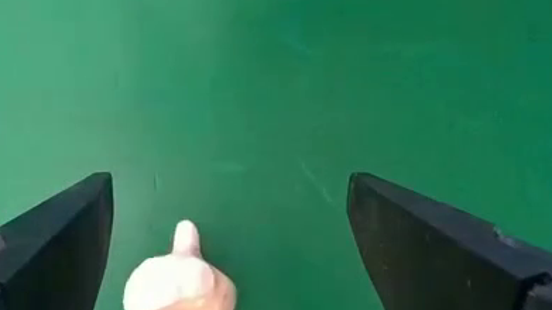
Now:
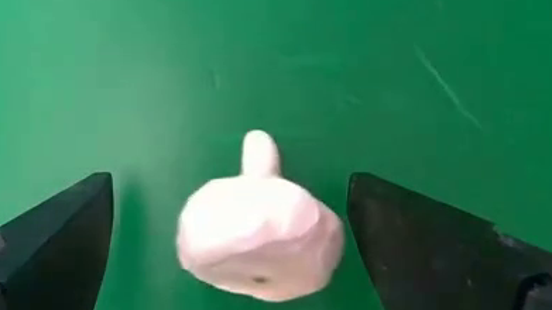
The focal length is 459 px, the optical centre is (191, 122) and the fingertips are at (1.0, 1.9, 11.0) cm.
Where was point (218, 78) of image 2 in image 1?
[158, 181]
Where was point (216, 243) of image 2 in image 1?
[149, 301]
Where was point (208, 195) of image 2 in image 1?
[145, 268]
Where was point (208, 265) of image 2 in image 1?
out of view
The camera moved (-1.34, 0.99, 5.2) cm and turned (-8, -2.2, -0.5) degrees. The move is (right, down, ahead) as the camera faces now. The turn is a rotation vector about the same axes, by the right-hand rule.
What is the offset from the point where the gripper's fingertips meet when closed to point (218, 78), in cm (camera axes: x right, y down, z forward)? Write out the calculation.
In image 1: (158, 181)
Lens distortion: small
Corrected for the turn = (158, 181) rotated by (8, 2.2, 0.5) degrees = (176, 116)
Shift in x = 176 − 218 = -42 px
Pixels from centre = 176 − 191 = -15 px
Depth = (focal length × move right − pixels from centre × move ahead) / shift = (459 × (-1.34) − (-15) × 5.2) / (-42) = (-615.06 − (-78)) / (-42) = -537.06 / (-42) = 12.8 cm
Right of the camera = (x − centre x) × depth / focal length = (218 − 191) × 12.8 / 459 = 0.8 cm
Down from the camera = (y − centre y) × depth / focal length = (78 − 122) × 12.8 / 459 = -1.2 cm
From the fingertips = (right, down, depth) − fingertips = (0.8, -1.2, 12.8) − (1.0, 1.9, 11.0) = (-0.2, -3.1, 1.8) cm
Between the fingers? no
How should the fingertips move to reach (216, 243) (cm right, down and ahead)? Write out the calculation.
In image 1: (149, 301)
Lens distortion: small
Corrected for the turn = (149, 301) rotated by (8, 2.2, 0.5) degrees = (167, 230)
Shift in x = 167 − 216 = -49 px
Pixels from centre = 167 − 191 = -24 px
Depth = (focal length × move right − pixels from centre × move ahead) / shift = (459 × (-1.34) − (-24) × 5.2) / (-49) = (-615.06 − (-124.8)) / (-49) = -490.26 / (-49) = 10.0 cm
Right of the camera = (x − centre x) × depth / focal length = (216 − 191) × 10.0 / 459 = 0.5 cm
Down from the camera = (y − centre y) × depth / focal length = (243 − 122) × 10.0 / 459 = 2.6 cm
From the fingertips = (right, down, depth) − fingertips = (0.5, 2.6, 10.0) − (1.0, 1.9, 11.0) = (-0.5, 0.7, -1.0) cm
Between the fingers? yes
